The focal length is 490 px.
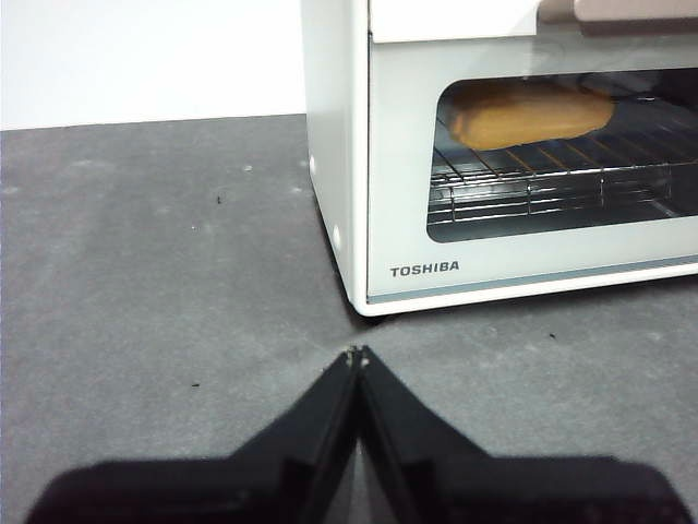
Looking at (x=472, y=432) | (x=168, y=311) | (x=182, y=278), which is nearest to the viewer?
(x=472, y=432)

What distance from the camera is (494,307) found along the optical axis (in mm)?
333

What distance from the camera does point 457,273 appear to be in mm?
285

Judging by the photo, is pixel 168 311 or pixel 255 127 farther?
pixel 255 127

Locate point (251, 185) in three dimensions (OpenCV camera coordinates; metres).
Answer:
(-0.108, -0.079, 0.504)

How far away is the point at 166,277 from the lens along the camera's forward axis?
0.36 metres

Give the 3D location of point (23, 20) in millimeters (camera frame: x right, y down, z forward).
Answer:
(-406, -295, 600)

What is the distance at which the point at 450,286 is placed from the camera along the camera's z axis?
0.29 m

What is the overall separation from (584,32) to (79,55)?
2.085 ft

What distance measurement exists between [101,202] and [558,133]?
0.41m

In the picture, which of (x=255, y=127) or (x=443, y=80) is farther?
(x=255, y=127)

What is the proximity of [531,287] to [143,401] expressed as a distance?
229mm

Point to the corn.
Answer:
(531,115)

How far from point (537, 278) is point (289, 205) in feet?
0.81

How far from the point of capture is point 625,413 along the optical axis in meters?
0.26

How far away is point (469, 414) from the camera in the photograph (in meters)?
0.26

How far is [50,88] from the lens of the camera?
647mm

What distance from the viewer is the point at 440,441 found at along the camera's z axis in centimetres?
8.2
